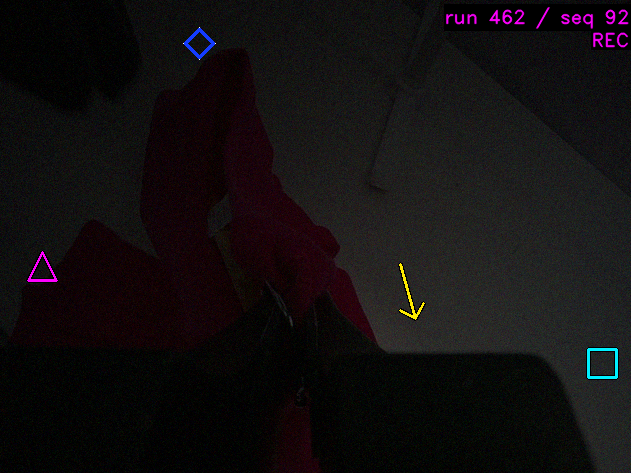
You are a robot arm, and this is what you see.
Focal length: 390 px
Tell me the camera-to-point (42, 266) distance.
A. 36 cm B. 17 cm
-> A. 36 cm
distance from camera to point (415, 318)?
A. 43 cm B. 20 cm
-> A. 43 cm
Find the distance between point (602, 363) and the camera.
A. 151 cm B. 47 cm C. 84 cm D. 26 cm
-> B. 47 cm
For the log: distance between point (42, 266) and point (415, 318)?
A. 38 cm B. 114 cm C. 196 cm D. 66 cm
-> A. 38 cm
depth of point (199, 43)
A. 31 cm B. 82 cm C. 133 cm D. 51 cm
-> D. 51 cm
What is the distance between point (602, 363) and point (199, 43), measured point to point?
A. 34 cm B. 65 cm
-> B. 65 cm
